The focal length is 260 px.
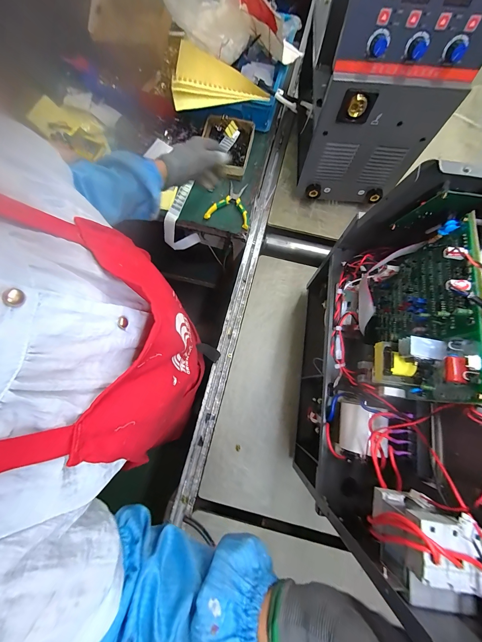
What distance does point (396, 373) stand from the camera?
0.28 meters

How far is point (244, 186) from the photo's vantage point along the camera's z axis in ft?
2.46

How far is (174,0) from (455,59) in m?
0.66

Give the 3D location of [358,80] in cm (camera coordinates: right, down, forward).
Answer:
(20.5, -41.9, 45.1)

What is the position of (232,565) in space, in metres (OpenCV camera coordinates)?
(-0.008, 0.240, 0.255)

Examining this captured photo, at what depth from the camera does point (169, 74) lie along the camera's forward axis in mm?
780

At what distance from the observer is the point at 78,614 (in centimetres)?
20.3

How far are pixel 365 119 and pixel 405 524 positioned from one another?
2.121ft

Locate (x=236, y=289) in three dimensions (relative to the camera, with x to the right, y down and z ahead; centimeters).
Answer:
(-1.1, -8.5, 69.9)

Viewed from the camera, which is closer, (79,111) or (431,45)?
(431,45)

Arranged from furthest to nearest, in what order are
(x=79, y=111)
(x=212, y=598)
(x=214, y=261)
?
(x=214, y=261) → (x=79, y=111) → (x=212, y=598)

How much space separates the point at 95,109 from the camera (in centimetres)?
78.4

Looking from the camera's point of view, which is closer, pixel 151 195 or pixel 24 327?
pixel 24 327

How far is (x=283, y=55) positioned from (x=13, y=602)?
45.09 inches

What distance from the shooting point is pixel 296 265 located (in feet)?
2.35

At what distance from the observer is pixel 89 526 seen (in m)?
0.22

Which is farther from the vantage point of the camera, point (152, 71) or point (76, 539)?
point (152, 71)

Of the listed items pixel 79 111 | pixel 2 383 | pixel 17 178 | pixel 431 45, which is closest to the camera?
pixel 2 383

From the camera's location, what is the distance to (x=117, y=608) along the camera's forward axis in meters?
0.23

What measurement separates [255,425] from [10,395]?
52.6 cm

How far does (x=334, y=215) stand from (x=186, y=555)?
80.2 centimetres

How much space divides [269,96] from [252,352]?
708 mm

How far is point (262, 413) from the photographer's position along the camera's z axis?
612mm
